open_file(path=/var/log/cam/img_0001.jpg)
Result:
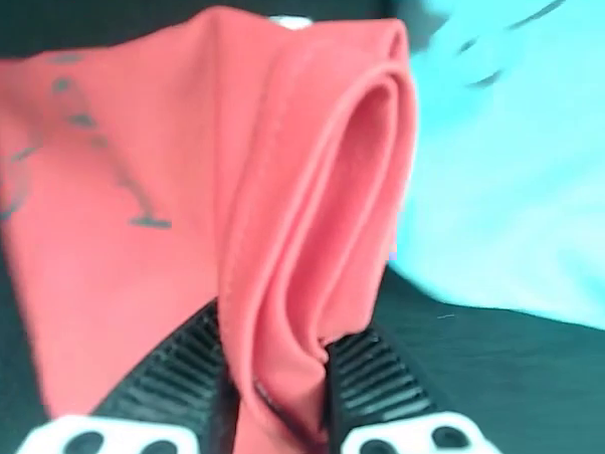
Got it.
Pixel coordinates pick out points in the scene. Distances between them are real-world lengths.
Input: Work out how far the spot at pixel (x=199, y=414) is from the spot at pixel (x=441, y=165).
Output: 4.5 inches.
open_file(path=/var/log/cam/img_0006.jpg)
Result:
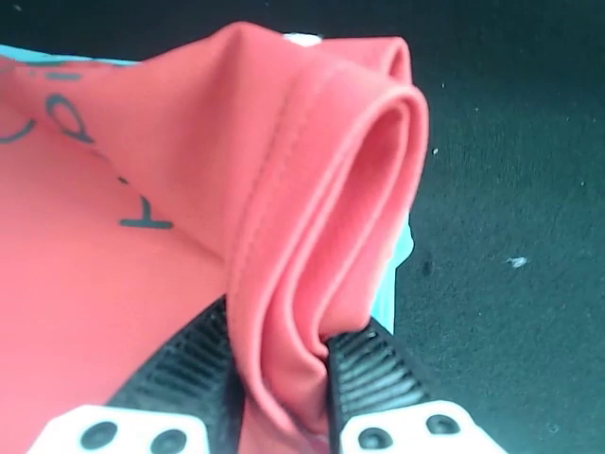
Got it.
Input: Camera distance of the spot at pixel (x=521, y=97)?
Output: 8.8 inches.
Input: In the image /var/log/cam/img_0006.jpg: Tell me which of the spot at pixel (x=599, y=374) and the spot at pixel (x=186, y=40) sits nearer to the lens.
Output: The spot at pixel (x=186, y=40).
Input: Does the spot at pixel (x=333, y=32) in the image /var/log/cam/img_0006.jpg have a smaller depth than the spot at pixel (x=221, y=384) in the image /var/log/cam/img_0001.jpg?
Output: No.
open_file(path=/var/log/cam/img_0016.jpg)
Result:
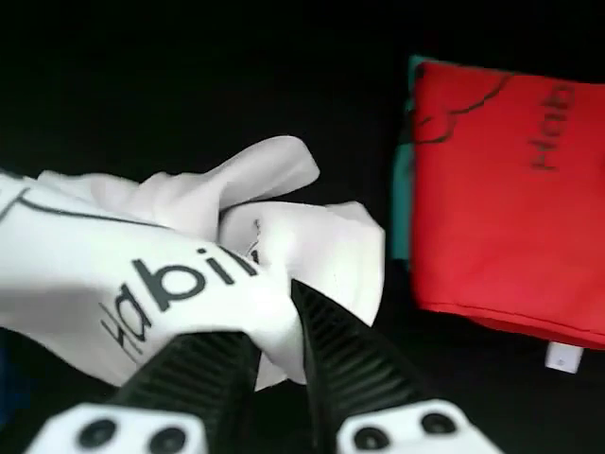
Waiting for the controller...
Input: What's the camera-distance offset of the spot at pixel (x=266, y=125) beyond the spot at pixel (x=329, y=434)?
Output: 7.6 inches.
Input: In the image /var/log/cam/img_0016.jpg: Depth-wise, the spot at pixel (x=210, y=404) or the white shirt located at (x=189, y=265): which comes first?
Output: The spot at pixel (x=210, y=404).
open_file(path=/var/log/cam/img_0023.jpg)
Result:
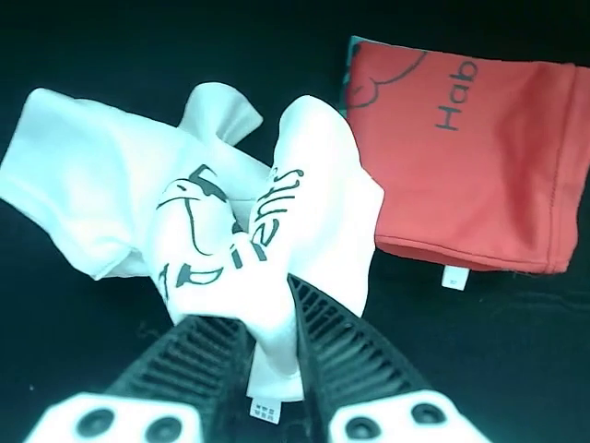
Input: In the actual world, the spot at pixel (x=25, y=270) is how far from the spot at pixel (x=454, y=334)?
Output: 12.3 inches.
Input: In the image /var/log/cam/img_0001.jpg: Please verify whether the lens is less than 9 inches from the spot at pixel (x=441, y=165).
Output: Yes.
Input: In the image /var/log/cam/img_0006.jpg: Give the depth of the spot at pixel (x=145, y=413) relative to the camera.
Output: 3.0 inches.
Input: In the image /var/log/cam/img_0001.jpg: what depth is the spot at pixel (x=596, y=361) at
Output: 7.7 inches.
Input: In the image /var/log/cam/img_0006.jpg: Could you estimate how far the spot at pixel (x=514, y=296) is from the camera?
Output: 8.4 inches.
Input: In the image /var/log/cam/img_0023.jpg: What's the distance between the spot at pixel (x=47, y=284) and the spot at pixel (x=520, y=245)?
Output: 12.7 inches.
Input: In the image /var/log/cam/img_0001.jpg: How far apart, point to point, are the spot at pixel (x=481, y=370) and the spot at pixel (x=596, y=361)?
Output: 1.9 inches.
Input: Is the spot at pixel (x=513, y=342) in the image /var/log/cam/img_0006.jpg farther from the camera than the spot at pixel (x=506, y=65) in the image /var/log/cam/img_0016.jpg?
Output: No.
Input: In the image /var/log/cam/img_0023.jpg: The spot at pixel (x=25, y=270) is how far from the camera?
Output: 11.8 inches.
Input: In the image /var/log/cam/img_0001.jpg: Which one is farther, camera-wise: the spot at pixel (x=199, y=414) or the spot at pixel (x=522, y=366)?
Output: The spot at pixel (x=522, y=366).
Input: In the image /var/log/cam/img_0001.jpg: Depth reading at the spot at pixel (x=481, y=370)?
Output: 7.8 inches.
